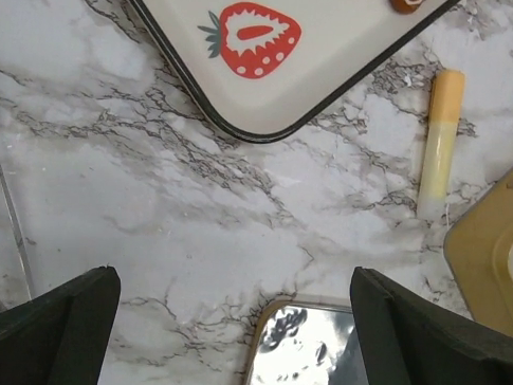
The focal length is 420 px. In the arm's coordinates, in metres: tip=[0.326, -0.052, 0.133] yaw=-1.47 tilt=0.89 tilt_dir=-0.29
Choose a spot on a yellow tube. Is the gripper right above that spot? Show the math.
Yellow tube: pixel (450, 85)
Spot straight below the gripper: (158, 242)
Gap right in the image ~ 0.221 m
Gap up in the image ~ 0.114 m
Image right, in the arm's axes = (cos(yaw), sin(yaw)) = (cos(-1.47), sin(-1.47)) = (0.101, -0.995)
Image up, in the arm's axes = (-sin(yaw), cos(yaw)) = (0.995, 0.101)
Move = gap right * image right + gap up * image up = 0.221 * (0.101, -0.995) + 0.114 * (0.995, 0.101) = (0.136, -0.208) m
Target = tip + move = (0.326, -0.052) + (0.136, -0.208) = (0.462, -0.260) m
Length of the move = sqrt(0.136**2 + (-0.208)**2) = 0.249 m
Lined up (within 0.02 m)? 0.249 >= 0.02, so no
